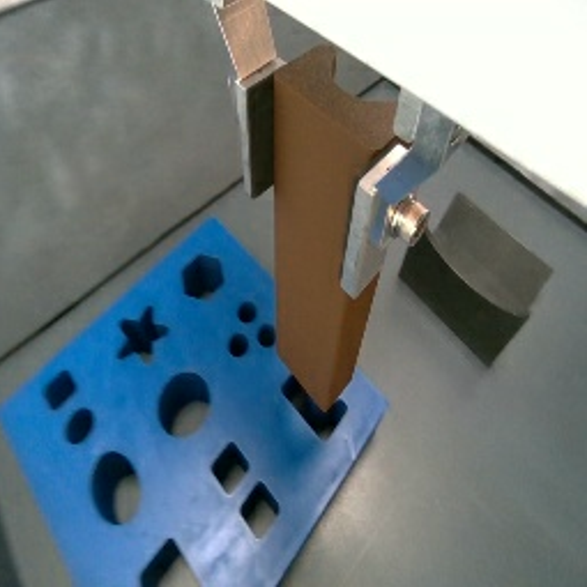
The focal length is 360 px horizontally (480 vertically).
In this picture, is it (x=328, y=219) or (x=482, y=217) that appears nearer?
(x=328, y=219)

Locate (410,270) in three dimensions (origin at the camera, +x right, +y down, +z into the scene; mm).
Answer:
(130, -19, 404)

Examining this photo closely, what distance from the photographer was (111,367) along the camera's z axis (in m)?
0.30

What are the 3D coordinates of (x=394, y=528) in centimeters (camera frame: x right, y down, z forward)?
(8.6, 15.0, 30.6)

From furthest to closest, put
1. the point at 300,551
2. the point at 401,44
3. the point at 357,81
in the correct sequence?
the point at 357,81 → the point at 300,551 → the point at 401,44

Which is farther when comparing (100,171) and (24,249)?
(100,171)

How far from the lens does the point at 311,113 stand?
128 mm

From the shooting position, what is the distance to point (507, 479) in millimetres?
327

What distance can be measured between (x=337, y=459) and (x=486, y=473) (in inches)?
6.03

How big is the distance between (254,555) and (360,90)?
506mm

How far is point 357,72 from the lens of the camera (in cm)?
55.7

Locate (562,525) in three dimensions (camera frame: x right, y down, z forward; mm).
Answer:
(232, 150, 313)

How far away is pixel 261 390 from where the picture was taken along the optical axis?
302 mm

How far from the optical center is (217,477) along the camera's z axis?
30.5 cm

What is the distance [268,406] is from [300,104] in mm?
206

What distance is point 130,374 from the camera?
30.3 cm

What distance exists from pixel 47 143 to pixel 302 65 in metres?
0.34

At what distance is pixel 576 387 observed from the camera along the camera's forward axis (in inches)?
14.54

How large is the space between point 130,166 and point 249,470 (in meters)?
0.29

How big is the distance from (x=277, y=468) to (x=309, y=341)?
0.351 ft

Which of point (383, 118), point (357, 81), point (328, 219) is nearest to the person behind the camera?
point (383, 118)

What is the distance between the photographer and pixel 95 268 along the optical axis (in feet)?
1.28

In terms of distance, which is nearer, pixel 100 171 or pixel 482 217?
pixel 100 171
